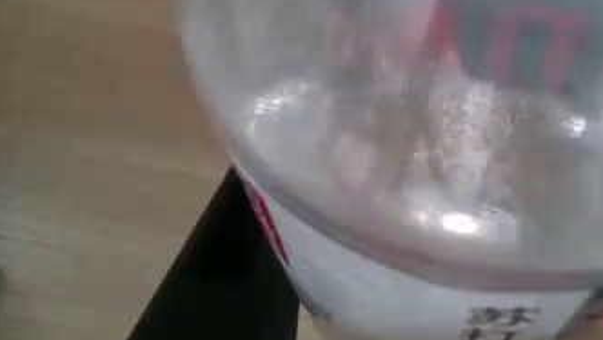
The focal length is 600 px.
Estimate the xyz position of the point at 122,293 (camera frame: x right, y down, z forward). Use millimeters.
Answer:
(-103, 72, 377)

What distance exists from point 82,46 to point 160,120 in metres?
0.08

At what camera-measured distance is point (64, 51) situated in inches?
17.29

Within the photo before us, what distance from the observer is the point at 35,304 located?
14.47 inches

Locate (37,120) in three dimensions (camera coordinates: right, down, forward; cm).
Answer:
(-16.9, -3.3, 41.6)

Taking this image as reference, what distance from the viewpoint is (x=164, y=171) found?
0.41 metres

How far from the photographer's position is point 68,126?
0.42 meters

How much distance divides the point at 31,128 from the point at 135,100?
0.213 feet

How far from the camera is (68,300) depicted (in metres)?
0.37

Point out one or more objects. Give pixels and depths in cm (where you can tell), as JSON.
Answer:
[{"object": "clear bottle", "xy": [525, 77]}, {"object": "desk", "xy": [91, 168], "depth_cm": 40.7}]

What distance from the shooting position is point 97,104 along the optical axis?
426 mm

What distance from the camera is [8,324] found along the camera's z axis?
36.0cm

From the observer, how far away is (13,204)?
389 millimetres
